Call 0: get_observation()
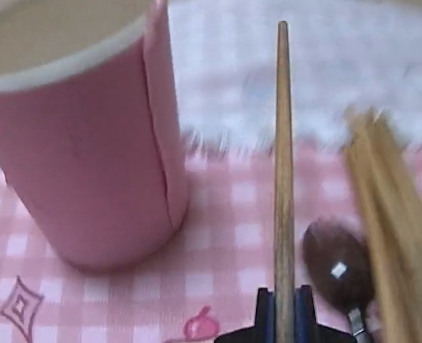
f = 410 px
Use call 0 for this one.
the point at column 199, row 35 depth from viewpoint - 30.0 cm
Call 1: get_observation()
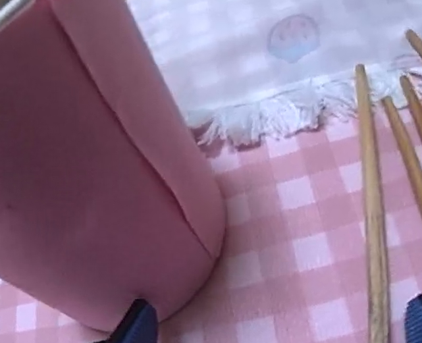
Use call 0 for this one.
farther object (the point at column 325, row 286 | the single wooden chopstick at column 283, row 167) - the point at column 325, row 286
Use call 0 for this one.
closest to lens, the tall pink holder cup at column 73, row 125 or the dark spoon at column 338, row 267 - the tall pink holder cup
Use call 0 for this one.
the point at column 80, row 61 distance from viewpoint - 10.4 cm
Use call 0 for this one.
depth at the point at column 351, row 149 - 21.9 cm
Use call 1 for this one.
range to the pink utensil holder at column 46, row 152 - 7.2 cm
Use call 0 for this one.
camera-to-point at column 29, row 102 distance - 10.7 cm
